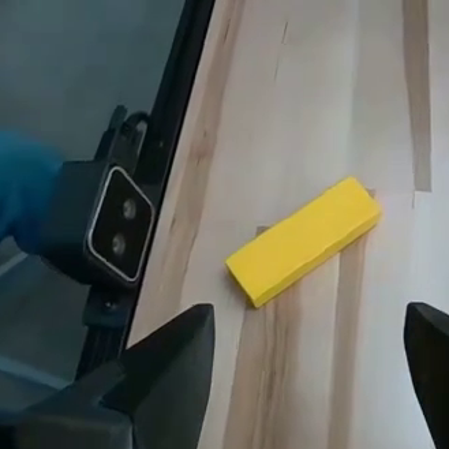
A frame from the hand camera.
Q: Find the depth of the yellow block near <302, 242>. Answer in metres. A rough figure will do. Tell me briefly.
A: Looking through the camera, the yellow block near <302, 242> is about 0.21 metres away.
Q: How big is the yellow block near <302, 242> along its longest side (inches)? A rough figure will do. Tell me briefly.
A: The length of the yellow block near <302, 242> is about 3 inches.
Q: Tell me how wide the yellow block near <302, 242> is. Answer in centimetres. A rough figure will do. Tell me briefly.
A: The breadth of the yellow block near <302, 242> is about 3 centimetres.
